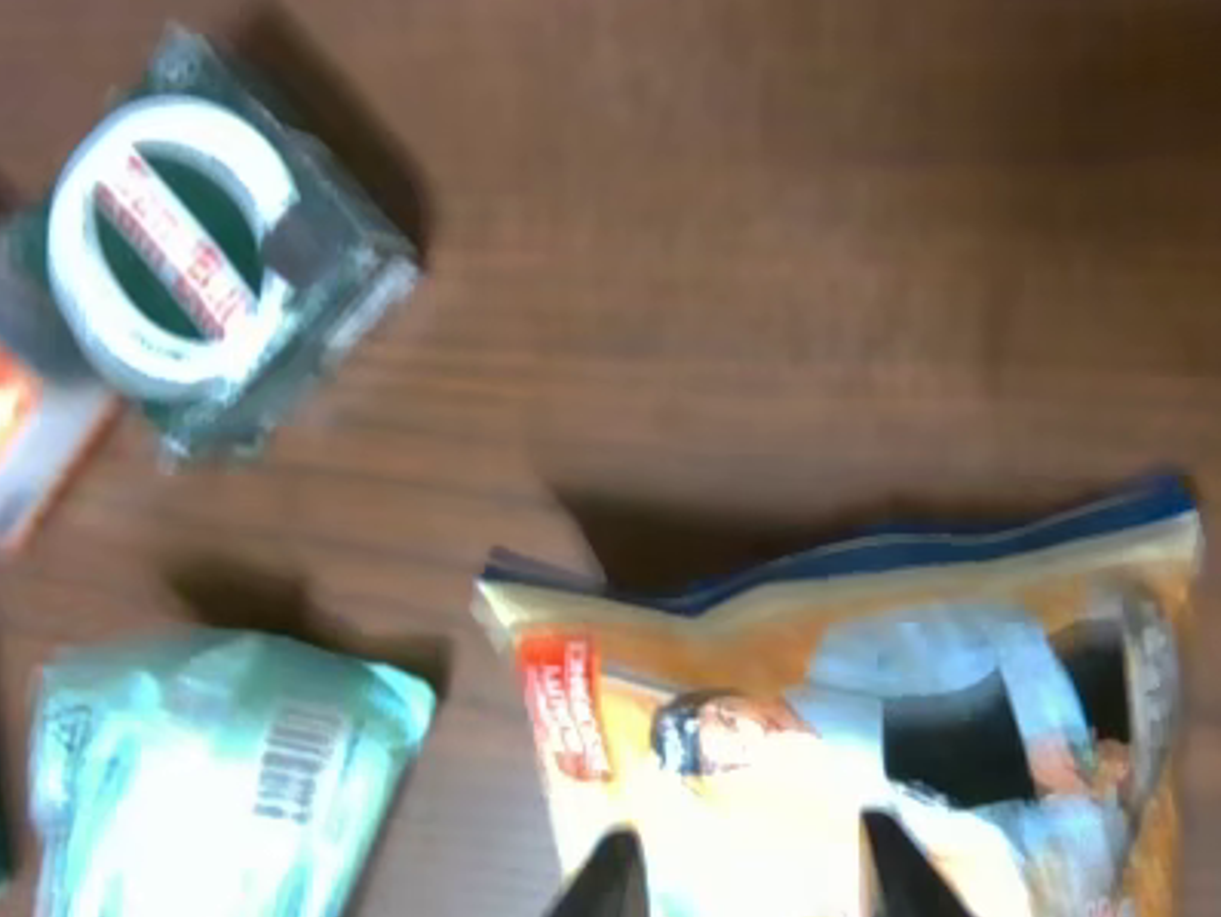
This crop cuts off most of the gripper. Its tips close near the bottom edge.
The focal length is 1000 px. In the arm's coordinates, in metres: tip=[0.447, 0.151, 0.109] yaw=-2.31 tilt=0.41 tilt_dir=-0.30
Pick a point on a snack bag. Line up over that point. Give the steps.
Snack bag: pixel (924, 673)
Where the gripper would land: (803, 713)
Gap right in the picture ≈ 0.021 m
Gap up in the picture ≈ 0.005 m
Picture right, in the arm's axes = (cos(yaw), sin(yaw)) = (cos(-2.31), sin(-2.31)) = (-0.674, -0.739)
Picture up, in the arm's axes = (-sin(yaw), cos(yaw)) = (0.739, -0.674)
Move = gap right × picture right + gap up × picture up = 0.021 × (-0.674, -0.739) + 0.005 × (0.739, -0.674) = (-0.010, -0.019) m
New position = tip + move = (0.447, 0.151) + (-0.010, -0.019) = (0.437, 0.132) m
Distance to move = √((-0.010)² + (-0.019)²) = 0.021 m
Lined up already (within 0.02 m)? 0.021 ≥ 0.02, so no
